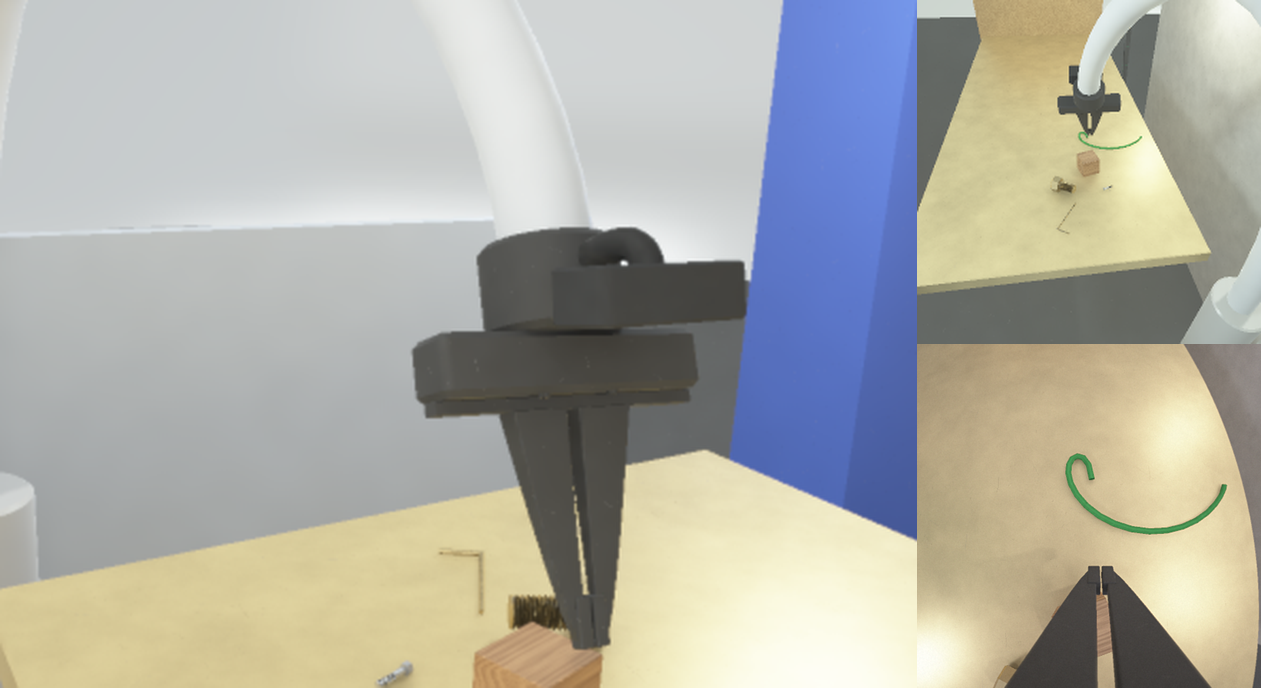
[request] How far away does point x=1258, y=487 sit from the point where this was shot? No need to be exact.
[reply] 20 inches
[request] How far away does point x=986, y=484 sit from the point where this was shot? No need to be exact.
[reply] 9 inches
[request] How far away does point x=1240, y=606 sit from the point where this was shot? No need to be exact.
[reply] 8 inches
